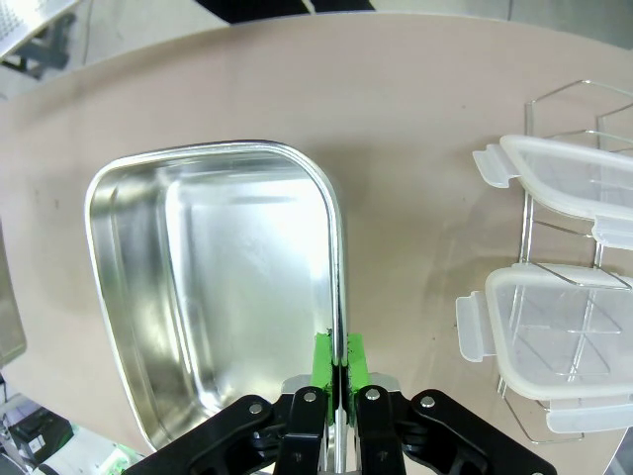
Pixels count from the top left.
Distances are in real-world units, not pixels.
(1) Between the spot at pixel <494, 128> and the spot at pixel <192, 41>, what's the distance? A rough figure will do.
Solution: ~329 mm
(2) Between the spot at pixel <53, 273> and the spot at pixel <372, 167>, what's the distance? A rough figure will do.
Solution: ~481 mm
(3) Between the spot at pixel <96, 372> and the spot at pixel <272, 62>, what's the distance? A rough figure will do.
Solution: ~498 mm
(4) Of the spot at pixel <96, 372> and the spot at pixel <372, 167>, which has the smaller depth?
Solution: the spot at pixel <372, 167>
